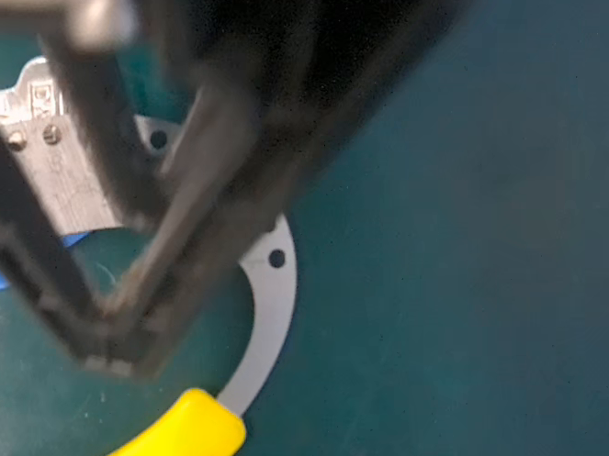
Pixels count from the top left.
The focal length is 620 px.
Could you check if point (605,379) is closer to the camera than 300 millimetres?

yes

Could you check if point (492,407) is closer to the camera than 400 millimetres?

yes

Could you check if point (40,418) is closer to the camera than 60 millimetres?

no

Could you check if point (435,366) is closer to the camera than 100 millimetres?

no

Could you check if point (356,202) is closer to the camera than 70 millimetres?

no

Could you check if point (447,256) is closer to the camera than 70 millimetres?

no

